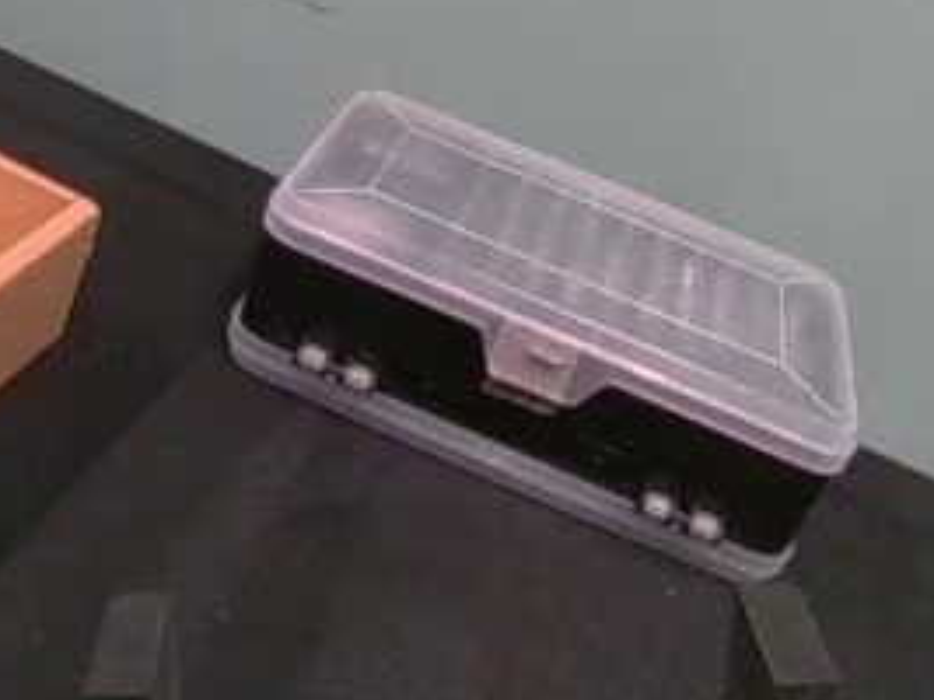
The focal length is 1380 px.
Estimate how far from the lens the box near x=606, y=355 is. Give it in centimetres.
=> 33.6
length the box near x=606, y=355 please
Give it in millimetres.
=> 151
